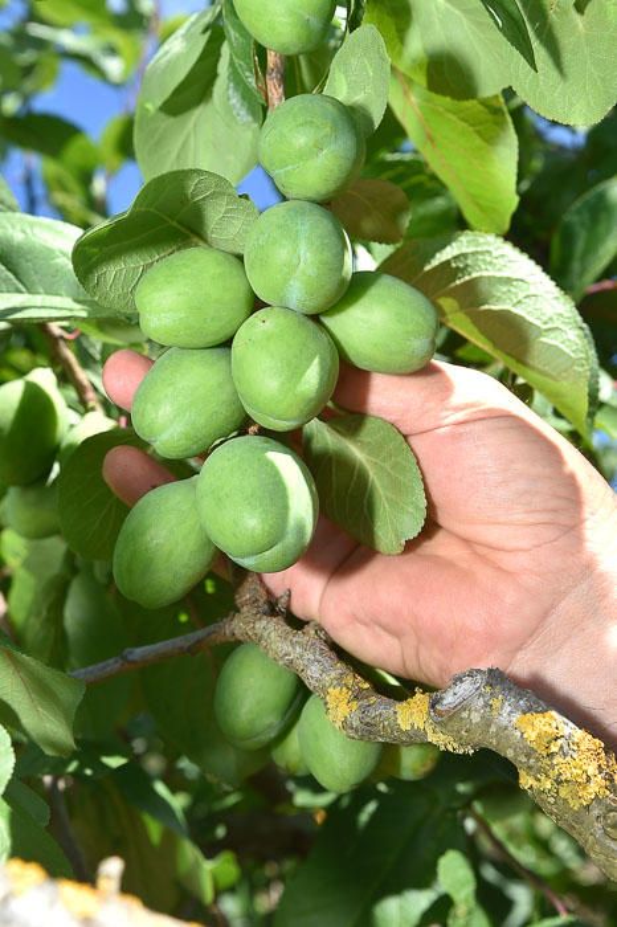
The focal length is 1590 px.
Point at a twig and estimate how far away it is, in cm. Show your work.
Location: (156, 652)
Edge pixels: (76, 678), (232, 628)
Apparent size = √((232 − 76)² + (678 − 628)²) = 164 px
Physical size ≈ 5.4 cm
Distance = focal length × physical size ÷ apparent size = 1590 × 5.4 ÷ 164 = 52.4 cm
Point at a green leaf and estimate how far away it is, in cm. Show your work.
Location: (509, 314)
Edge pixels: (408, 243), (593, 388)
Apparent size = √((593 − 408)² + (388 − 243)²) = 235 px
Physical size ≈ 8.4 cm
Distance = focal length × physical size ÷ apparent size = 1590 × 8.4 ÷ 235 = 56.8 cm
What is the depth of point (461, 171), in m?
0.604
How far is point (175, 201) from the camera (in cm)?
47.6
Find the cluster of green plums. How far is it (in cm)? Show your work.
Location: (257, 364)
Edge pixels: (167, 603), (347, 110)
Apparent size = √((347 − 167)² + (603 − 110)²) = 525 px
Physical size ≈ 15.4 cm
Distance = focal length × physical size ÷ apparent size = 1590 × 15.4 ÷ 525 = 46.6 cm
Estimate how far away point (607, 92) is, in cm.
50.4
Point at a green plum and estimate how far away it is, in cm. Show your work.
Location: (257, 502)
Edge pixels: (232, 439), (284, 568)
Apparent size = √((284 − 232)² + (568 − 439)²) = 139 px
Physical size ≈ 4.1 cm
Distance = focal length × physical size ÷ apparent size = 1590 × 4.1 ÷ 139 = 46.9 cm
